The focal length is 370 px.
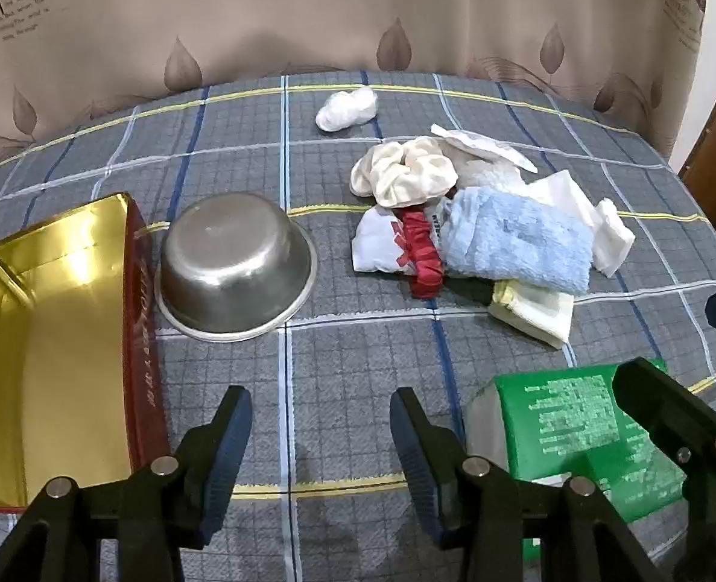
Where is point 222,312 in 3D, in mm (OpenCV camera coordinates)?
(-87, 14, 227)

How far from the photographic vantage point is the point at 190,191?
12.42 inches

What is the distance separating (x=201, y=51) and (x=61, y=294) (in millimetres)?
336

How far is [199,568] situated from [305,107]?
1.491 feet

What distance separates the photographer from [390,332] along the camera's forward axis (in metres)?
0.244

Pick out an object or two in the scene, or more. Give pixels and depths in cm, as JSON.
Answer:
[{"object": "red scrunchie", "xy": [424, 256], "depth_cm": 25.3}, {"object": "steel bowl", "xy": [236, 268], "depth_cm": 22.2}, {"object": "checked cloth", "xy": [338, 374], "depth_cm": 22.5}, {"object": "tin box", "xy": [43, 344], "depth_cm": 21.7}]

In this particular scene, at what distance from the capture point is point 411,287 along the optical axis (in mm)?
261

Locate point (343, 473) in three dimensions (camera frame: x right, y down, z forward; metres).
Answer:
(-0.006, 0.103, 0.190)

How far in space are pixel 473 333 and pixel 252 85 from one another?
1.301ft

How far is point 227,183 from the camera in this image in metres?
0.324

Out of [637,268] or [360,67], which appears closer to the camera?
[637,268]

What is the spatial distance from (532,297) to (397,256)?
10.1cm

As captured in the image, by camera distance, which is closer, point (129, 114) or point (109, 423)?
point (109, 423)

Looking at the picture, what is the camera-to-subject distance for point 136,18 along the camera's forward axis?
29.8 centimetres

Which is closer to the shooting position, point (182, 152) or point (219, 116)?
point (182, 152)

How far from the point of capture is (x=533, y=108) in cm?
45.8

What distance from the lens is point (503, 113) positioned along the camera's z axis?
439 mm

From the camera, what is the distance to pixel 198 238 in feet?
0.755
